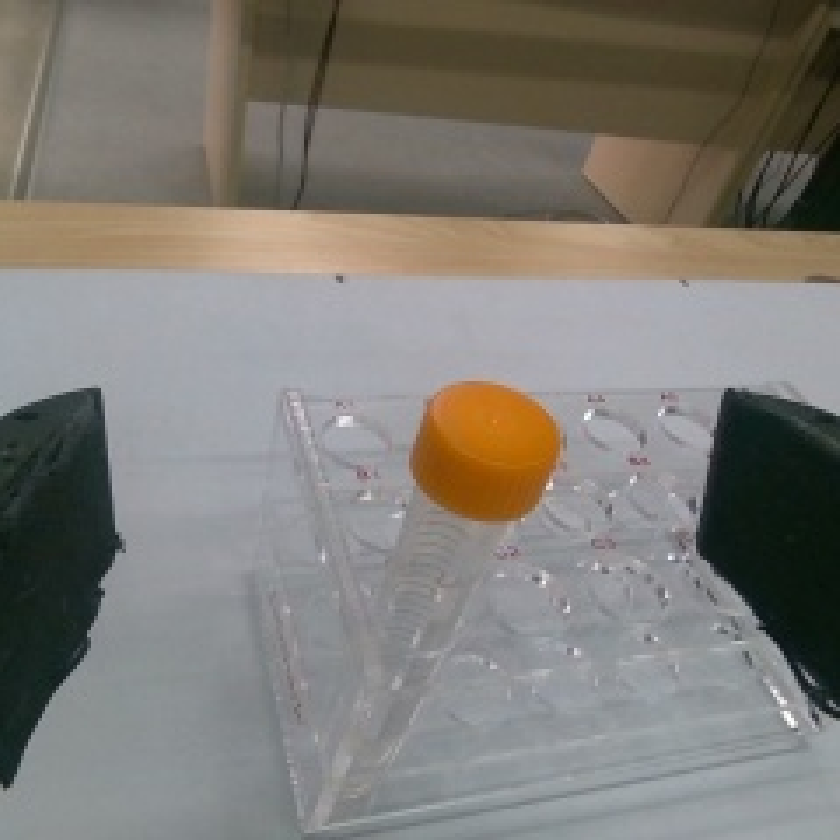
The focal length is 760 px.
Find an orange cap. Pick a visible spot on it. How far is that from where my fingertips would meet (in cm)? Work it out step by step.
Where the fingertips would meet: pixel (395, 433), depth ≈ 11.2 cm
Orange cap: pixel (484, 453), depth ≈ 10.9 cm
Forward = object depth − fingertip depth = 10.9 − 11.2 = -0.3 cm
Right of the fingertips ≈ 1.3 cm
Down from the fingertips ≈ 0.3 cm
Distance = √(forward² + right² + down²) = √((-0.3)² + 1.3² + 0.3²) = 1.4 cm
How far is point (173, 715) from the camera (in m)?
0.196
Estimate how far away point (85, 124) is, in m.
2.046
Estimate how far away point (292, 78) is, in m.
1.415
